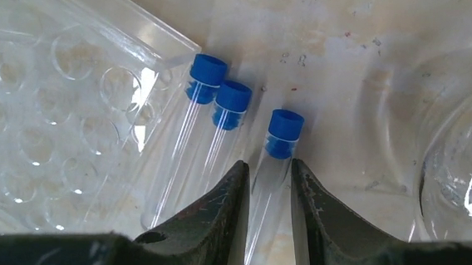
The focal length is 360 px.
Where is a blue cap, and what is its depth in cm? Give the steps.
Pixel: (208, 71)
Opposite edges: (193, 64), (224, 76)
Size in pixels = √((224 - 193)² + (76 - 64)²) = 33 px
Physical size ≈ 1.2 cm
Depth = focal length × physical size / size in pixels = 360 × 1.2 / 33 = 13.1 cm
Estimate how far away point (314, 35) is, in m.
0.136
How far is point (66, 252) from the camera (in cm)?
3.4
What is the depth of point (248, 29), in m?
0.138
